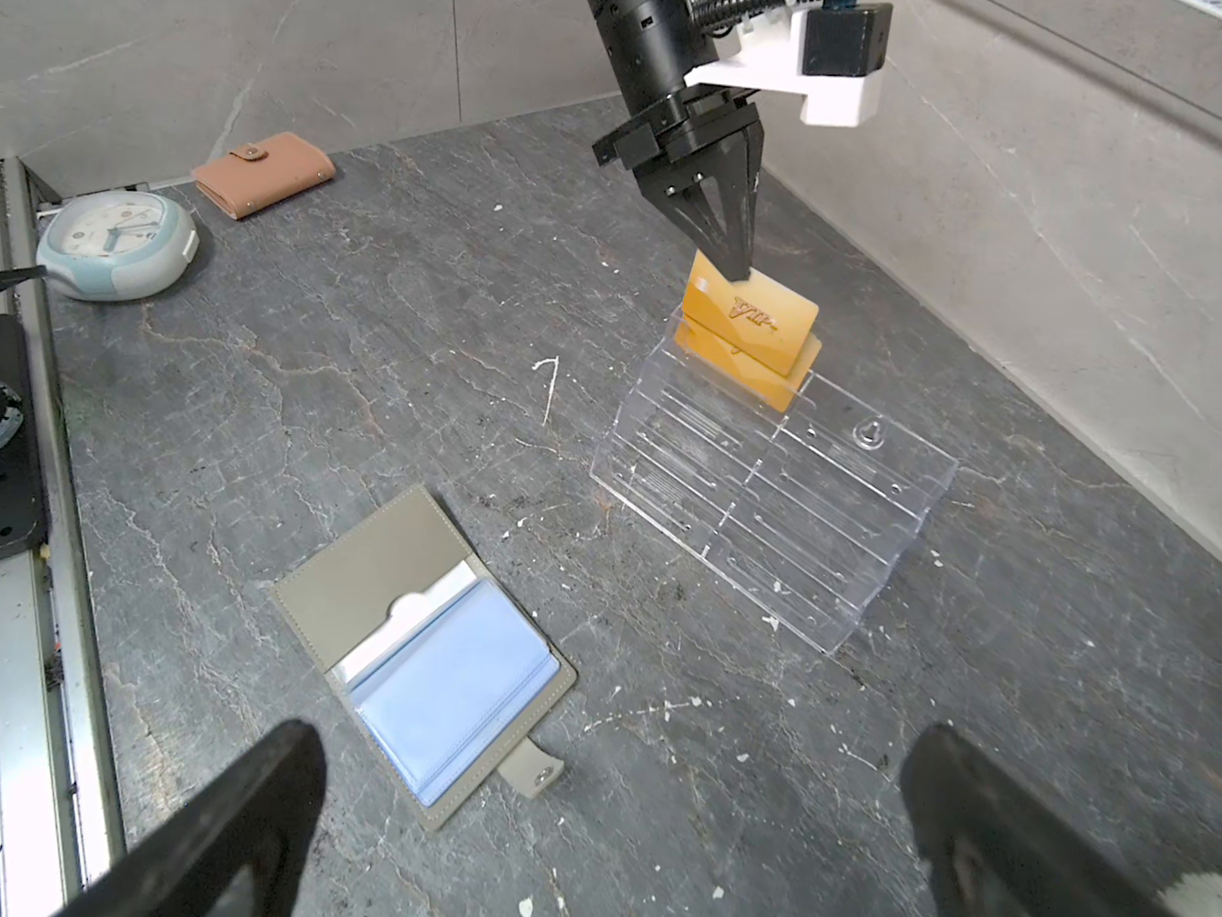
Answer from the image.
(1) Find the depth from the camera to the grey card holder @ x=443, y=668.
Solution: approximately 34.6 centimetres
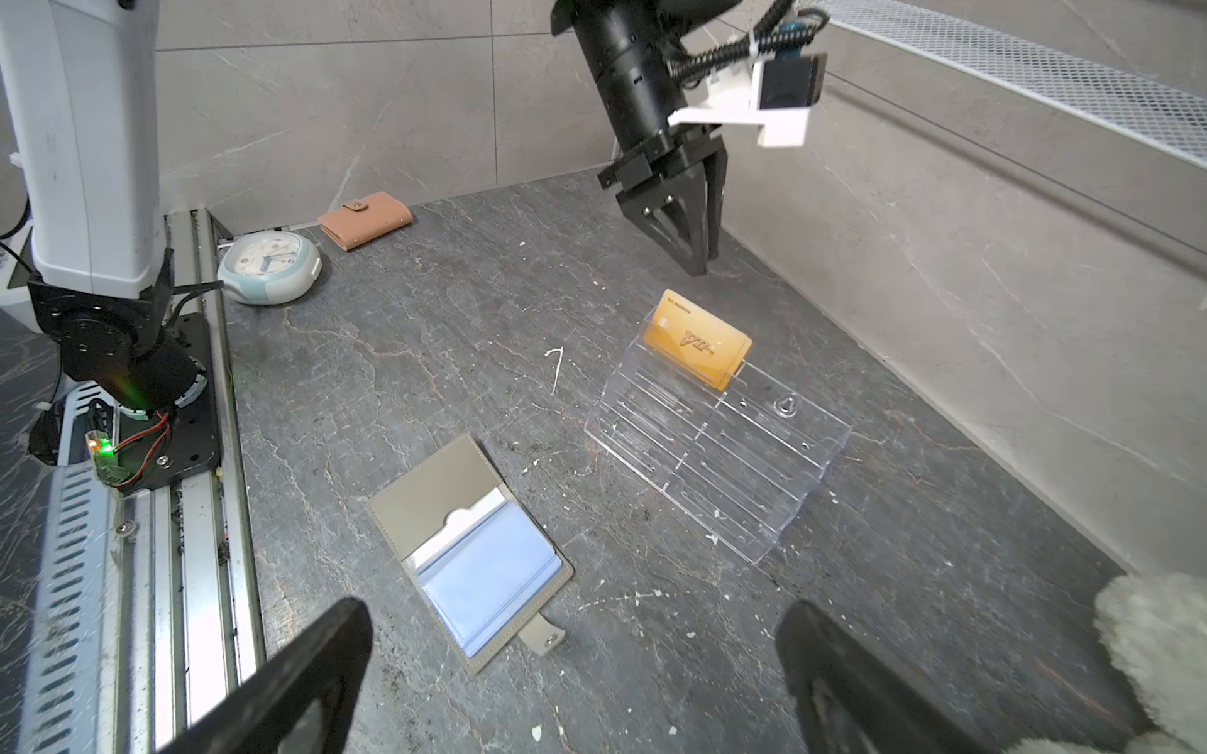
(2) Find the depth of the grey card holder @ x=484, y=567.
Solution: approximately 34.9 centimetres
